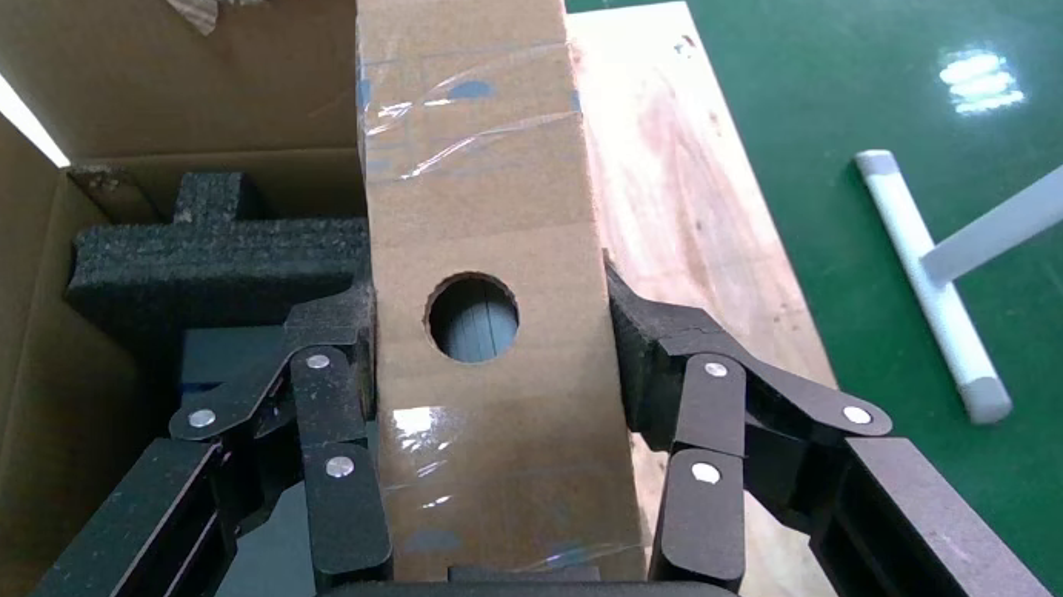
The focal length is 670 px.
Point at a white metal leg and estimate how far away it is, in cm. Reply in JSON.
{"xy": [1059, 194], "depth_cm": 100.7}
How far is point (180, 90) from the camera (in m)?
0.382
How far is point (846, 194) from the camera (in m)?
1.394
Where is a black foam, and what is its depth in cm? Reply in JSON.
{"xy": [217, 268], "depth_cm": 40.9}
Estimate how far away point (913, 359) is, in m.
1.275
